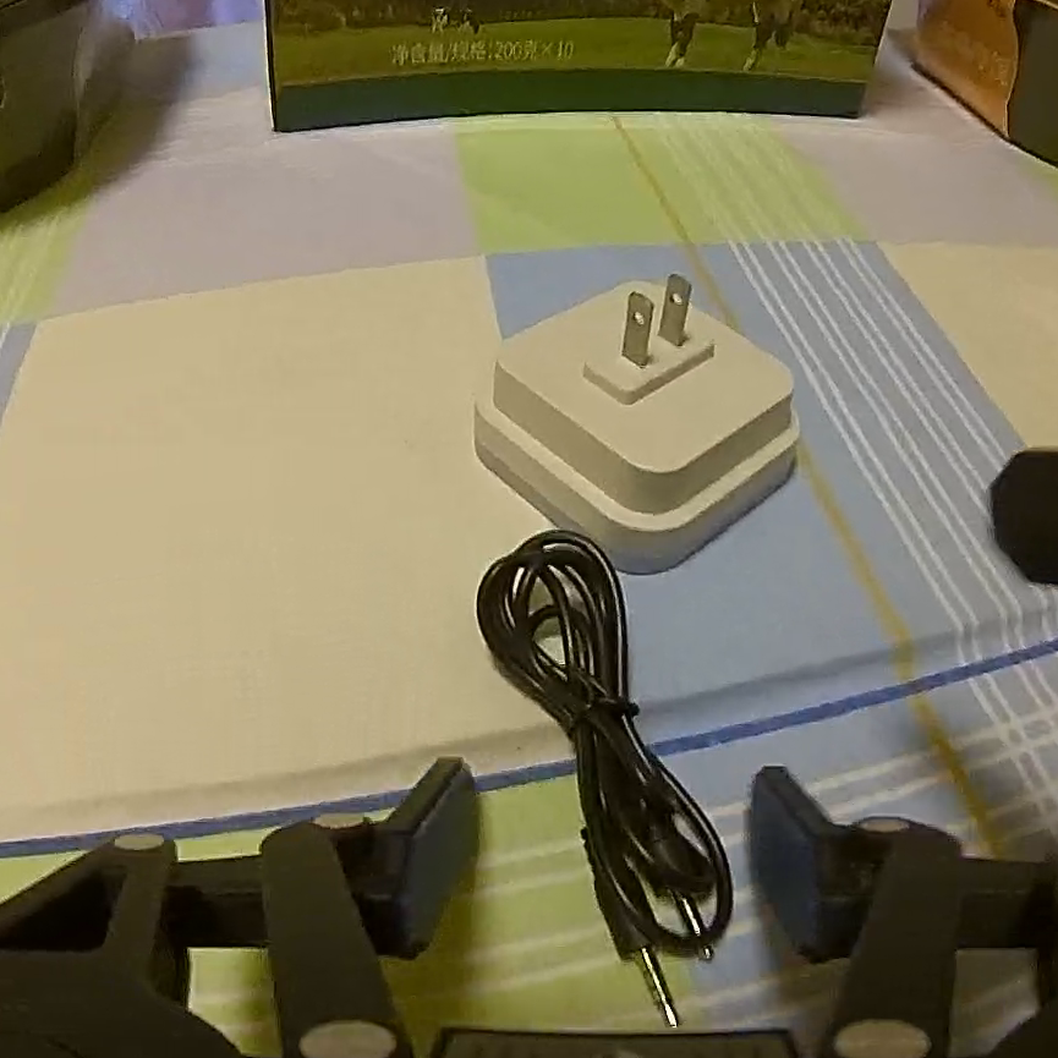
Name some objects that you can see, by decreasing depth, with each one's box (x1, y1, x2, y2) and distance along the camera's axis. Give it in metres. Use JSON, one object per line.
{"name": "white power adapter", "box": [475, 275, 799, 572], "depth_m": 0.189}
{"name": "black audio cable", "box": [477, 531, 734, 1026], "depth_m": 0.187}

